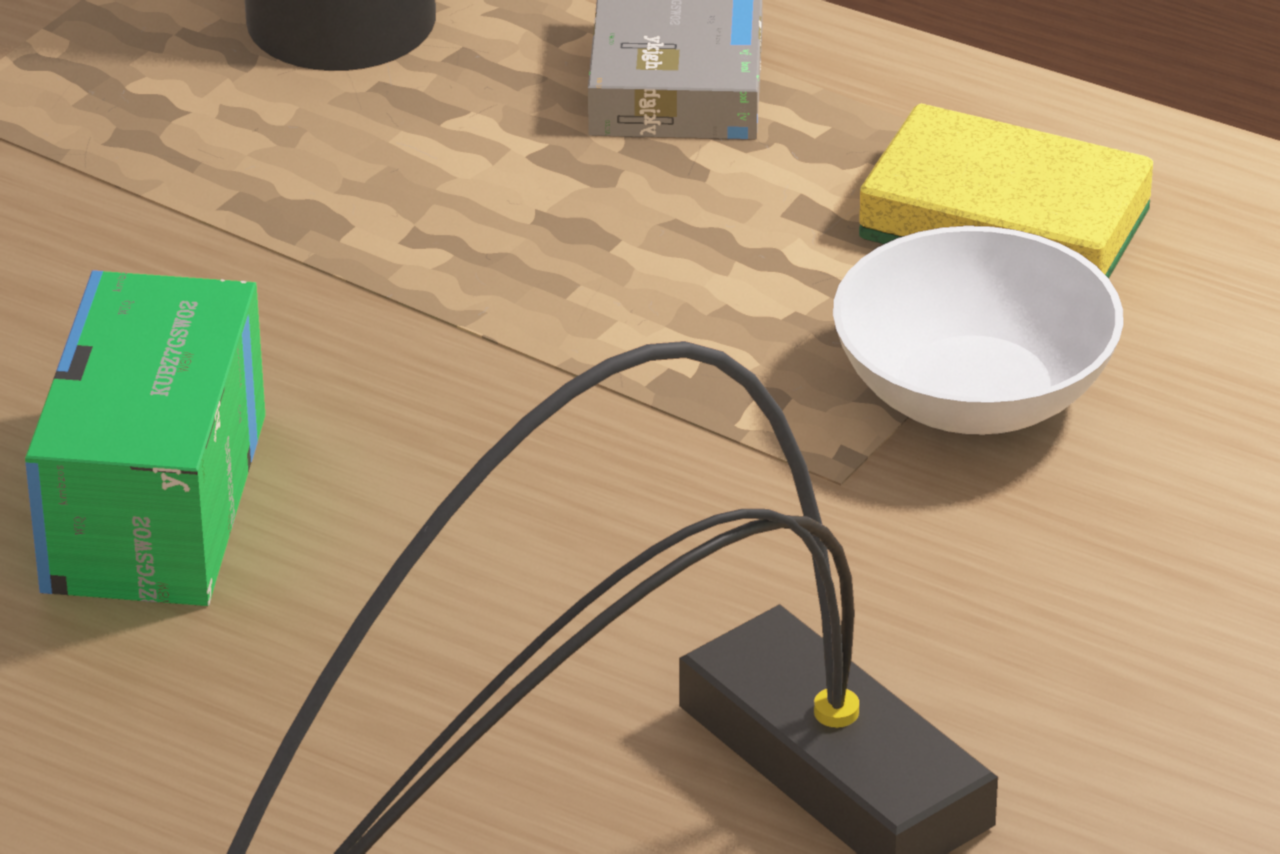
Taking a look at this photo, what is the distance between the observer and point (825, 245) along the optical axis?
2095mm

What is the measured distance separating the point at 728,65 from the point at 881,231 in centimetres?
11.8

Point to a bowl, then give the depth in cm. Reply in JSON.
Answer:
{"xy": [977, 327], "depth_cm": 203.8}

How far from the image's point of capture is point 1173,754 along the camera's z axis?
1.841 metres

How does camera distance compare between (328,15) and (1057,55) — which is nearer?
(328,15)

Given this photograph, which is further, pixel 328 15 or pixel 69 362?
pixel 328 15

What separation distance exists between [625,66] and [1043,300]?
24.0 centimetres

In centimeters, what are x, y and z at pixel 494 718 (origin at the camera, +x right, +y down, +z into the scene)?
(-4.8, 9.6, 159.5)

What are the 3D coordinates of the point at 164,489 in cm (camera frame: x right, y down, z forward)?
(-18.5, 2.4, 187.6)

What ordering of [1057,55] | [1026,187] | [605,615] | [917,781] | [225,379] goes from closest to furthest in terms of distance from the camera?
[605,615], [917,781], [225,379], [1026,187], [1057,55]

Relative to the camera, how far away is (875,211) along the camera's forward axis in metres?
2.085

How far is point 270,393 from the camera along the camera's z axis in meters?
2.018

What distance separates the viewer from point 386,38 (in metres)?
2.198

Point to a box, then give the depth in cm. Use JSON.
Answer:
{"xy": [675, 68], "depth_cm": 215.3}

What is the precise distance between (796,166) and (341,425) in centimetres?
26.5

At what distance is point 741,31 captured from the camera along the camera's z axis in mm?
2176

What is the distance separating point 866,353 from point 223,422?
277mm

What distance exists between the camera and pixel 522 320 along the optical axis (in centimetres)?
205.4

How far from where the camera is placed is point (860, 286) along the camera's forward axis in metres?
2.015
